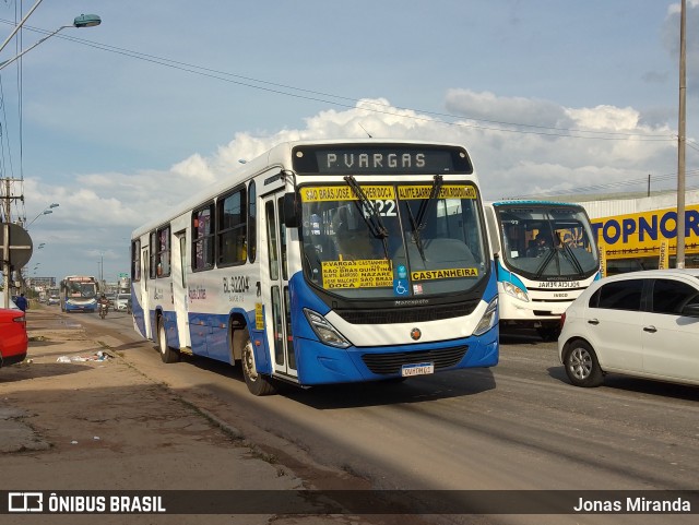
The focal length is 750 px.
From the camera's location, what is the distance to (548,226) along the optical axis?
57.7 feet

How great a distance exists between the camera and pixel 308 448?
7578 mm

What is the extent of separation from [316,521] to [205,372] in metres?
10.4

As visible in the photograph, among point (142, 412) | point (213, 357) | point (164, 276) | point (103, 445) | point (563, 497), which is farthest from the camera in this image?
point (164, 276)

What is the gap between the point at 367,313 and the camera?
8609 millimetres

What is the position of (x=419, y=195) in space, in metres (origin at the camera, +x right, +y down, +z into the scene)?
(0.87, -0.82, 9.27)

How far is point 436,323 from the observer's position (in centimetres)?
889

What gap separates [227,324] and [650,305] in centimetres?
612

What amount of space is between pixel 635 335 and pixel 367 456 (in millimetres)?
4532

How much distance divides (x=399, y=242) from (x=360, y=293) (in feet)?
2.64

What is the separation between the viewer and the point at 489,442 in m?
7.41

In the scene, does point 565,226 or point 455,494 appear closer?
point 455,494

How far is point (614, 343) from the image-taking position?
10.1 metres

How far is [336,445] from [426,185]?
11.5 feet

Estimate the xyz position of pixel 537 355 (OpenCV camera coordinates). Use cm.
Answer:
(397, 196, 1591)

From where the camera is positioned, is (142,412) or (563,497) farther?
(142,412)

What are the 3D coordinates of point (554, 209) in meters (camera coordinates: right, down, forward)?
(4.84, -1.26, 17.83)

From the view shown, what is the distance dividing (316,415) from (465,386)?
9.26ft

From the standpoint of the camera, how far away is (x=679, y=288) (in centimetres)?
948

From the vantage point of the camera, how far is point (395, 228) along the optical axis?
29.6 feet

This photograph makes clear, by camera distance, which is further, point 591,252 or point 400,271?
point 591,252

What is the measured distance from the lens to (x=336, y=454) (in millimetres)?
7234

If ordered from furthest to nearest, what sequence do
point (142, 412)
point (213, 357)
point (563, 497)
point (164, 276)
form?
point (164, 276) > point (213, 357) > point (142, 412) > point (563, 497)
